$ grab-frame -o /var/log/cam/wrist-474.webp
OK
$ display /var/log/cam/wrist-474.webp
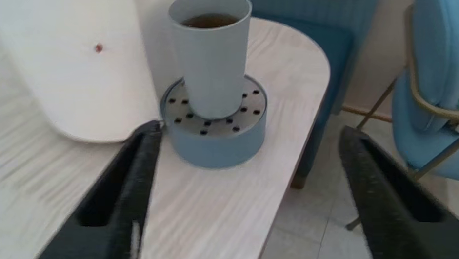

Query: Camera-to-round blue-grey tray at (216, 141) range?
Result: Looks like 33 centimeters.
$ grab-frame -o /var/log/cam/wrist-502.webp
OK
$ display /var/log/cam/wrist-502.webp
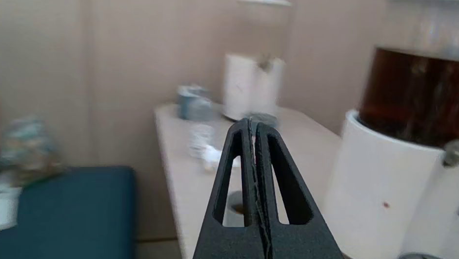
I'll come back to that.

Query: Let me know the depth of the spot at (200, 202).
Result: About 67 centimeters from the camera.
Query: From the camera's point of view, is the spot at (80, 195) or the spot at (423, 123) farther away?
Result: The spot at (80, 195) sits farther back.
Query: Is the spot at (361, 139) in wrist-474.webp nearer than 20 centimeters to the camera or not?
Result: yes
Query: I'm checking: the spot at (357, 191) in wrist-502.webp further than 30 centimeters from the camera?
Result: yes
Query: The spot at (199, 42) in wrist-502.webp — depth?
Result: 131 centimeters, roughly.
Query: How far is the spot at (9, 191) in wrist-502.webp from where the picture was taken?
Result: It's roughly 106 centimeters from the lens.
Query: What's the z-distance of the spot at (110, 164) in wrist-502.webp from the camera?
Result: The camera is 137 centimeters from the spot at (110, 164) in wrist-502.webp.
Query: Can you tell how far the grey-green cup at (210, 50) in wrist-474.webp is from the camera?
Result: 28 centimeters from the camera.
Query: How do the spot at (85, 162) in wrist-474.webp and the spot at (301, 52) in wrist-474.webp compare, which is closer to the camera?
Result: Closer: the spot at (85, 162) in wrist-474.webp
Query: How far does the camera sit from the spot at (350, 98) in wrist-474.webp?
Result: I'd estimate 148 centimeters.
